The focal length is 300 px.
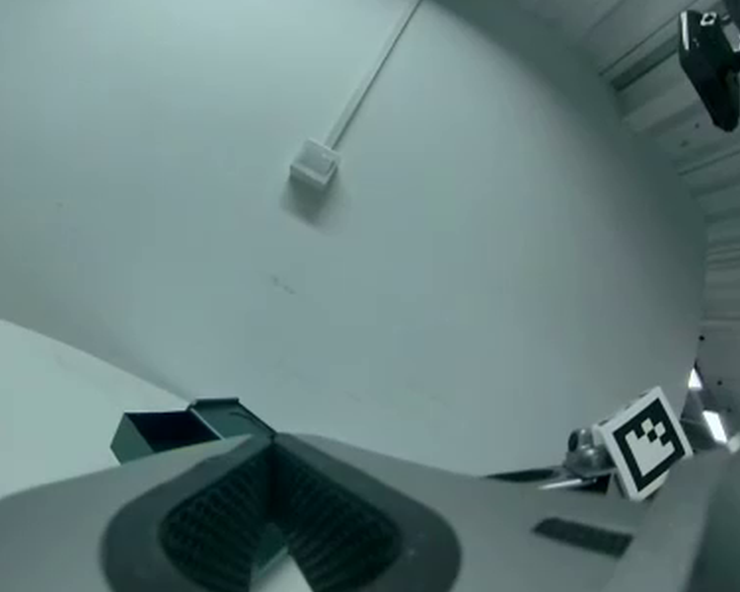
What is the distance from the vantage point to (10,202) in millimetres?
377

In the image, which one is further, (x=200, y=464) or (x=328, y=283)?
(x=328, y=283)

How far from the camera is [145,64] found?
1.675ft

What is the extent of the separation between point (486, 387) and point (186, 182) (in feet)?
2.846

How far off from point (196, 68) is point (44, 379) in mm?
792

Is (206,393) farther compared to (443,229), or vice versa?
(443,229)

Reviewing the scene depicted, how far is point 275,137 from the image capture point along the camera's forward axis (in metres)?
0.615

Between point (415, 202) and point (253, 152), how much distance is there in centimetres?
39.4

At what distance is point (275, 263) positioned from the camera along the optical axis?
23.76 inches

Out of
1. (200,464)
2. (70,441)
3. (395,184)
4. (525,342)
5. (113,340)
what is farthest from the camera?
(525,342)

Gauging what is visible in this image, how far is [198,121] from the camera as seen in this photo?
557 mm

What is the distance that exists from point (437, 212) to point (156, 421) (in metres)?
0.715

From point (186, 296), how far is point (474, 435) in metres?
0.766

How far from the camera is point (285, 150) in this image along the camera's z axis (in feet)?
2.038

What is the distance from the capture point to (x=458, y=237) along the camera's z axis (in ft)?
2.456

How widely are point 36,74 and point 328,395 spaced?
4.150ft

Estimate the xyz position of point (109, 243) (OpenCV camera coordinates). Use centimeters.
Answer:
(-56.0, -12.0, 48.1)

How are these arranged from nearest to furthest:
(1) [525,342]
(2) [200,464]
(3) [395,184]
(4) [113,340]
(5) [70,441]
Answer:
(2) [200,464] → (5) [70,441] → (4) [113,340] → (3) [395,184] → (1) [525,342]

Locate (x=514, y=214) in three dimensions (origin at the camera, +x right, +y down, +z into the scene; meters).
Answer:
(0.396, -0.214, 0.812)

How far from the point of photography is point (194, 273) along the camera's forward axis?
545 mm

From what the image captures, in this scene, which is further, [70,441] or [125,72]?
[125,72]

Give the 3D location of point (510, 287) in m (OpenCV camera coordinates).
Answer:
(0.364, -0.022, 0.792)

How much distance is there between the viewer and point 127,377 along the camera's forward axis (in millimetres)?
427
